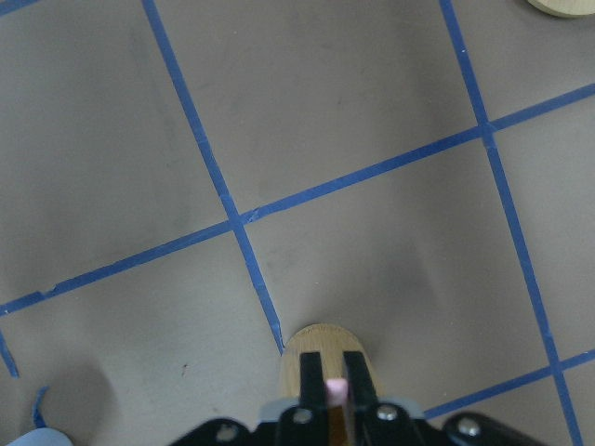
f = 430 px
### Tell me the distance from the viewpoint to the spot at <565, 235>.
39.6 cm.

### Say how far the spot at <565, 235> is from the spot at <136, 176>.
39.5 cm.

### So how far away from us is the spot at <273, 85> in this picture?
37.4 cm.

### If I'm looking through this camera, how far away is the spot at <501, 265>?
39.9 cm.

